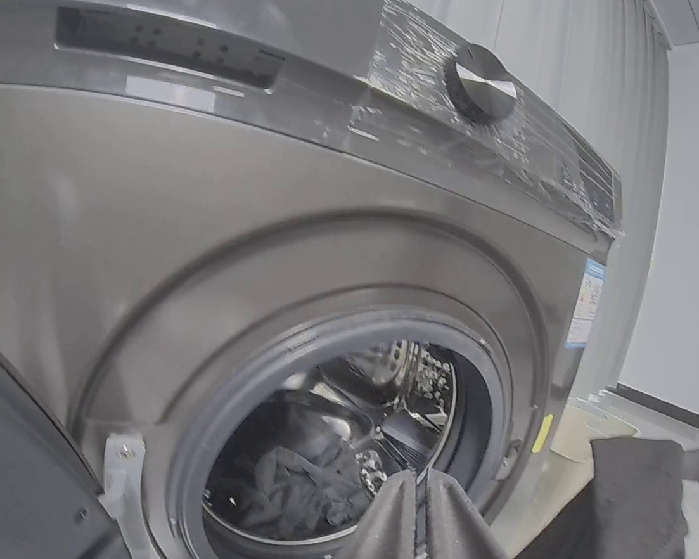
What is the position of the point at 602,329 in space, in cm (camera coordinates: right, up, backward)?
(139.6, -26.7, -147.4)

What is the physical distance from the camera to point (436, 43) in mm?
197

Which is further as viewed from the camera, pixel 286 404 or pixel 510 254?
pixel 286 404

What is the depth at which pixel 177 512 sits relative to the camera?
0.186 m

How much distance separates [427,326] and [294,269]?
0.354 feet

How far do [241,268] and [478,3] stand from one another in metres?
1.113

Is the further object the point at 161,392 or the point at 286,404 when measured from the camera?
the point at 286,404

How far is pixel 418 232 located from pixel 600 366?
6.687 feet

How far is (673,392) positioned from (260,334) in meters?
2.506

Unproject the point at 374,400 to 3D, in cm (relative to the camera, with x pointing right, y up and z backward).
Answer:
(4.4, -23.2, -60.6)

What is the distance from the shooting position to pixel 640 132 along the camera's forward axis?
1.309 m

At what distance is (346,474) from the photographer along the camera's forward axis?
1.729 ft

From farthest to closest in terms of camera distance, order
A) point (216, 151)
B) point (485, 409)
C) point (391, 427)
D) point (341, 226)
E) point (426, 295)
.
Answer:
point (391, 427)
point (485, 409)
point (426, 295)
point (341, 226)
point (216, 151)

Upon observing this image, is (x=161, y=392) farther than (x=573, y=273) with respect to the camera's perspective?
No

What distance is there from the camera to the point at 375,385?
607mm

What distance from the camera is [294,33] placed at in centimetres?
15.4

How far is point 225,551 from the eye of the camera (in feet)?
0.778

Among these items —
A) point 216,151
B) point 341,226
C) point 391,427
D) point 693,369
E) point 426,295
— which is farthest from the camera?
point 693,369

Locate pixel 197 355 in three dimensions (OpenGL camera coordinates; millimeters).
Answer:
(-90, -43, -185)

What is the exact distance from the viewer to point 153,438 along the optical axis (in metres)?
0.179

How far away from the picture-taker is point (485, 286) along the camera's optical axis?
0.269 m

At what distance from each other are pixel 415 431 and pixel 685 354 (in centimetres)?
214.7

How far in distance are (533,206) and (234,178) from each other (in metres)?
0.240
